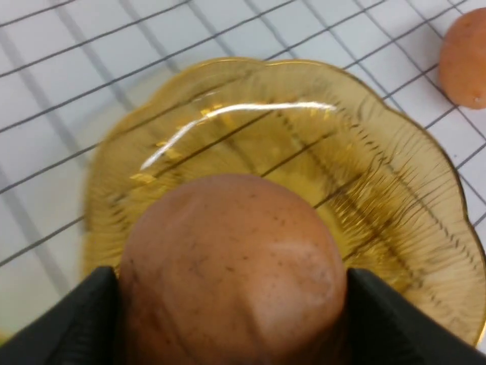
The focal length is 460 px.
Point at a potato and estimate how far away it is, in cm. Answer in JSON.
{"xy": [233, 278], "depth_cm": 8.9}
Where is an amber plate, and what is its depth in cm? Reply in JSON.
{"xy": [282, 120], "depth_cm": 34.1}
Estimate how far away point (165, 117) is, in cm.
29.7
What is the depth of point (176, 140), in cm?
30.7
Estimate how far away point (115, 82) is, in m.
0.335
